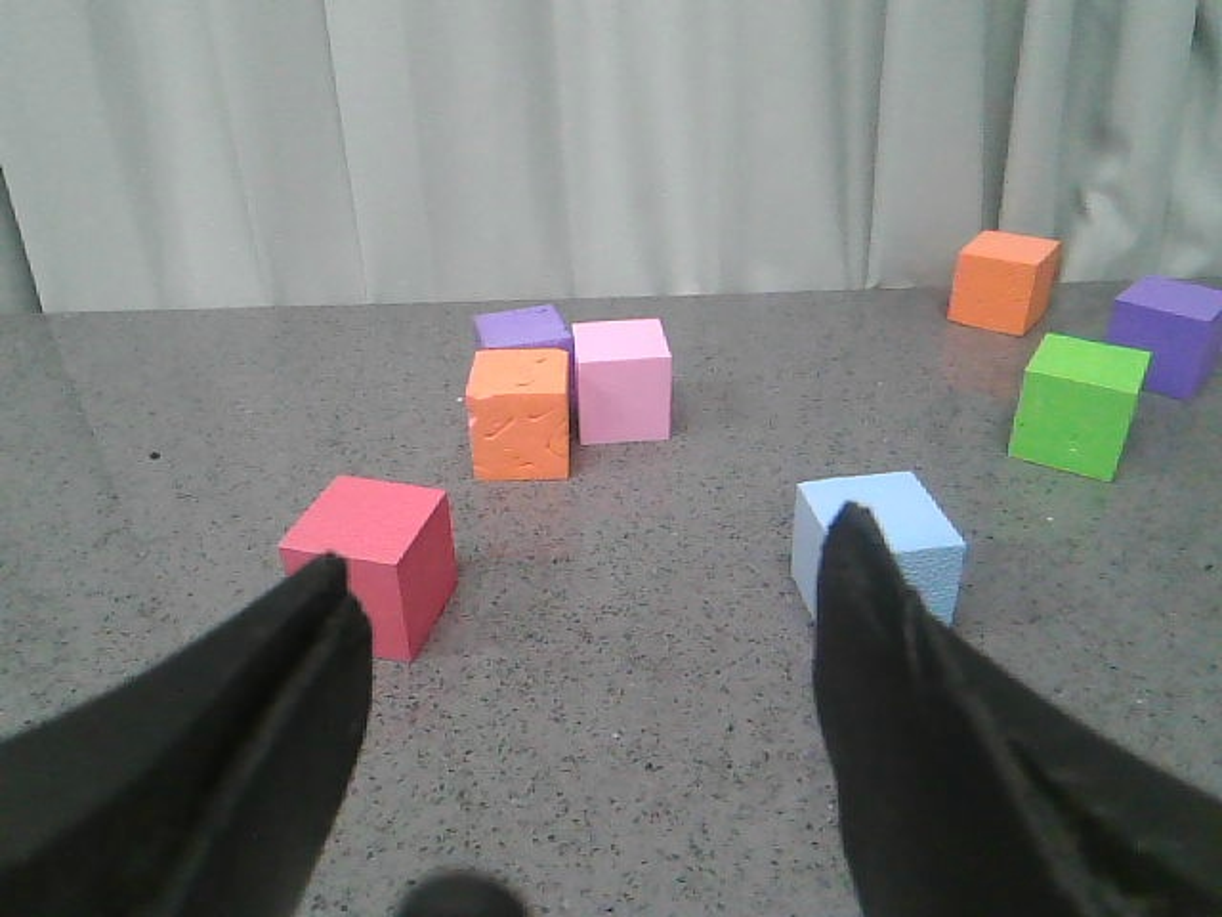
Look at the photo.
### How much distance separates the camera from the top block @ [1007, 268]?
72.0 centimetres

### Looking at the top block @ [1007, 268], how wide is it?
7.3 centimetres

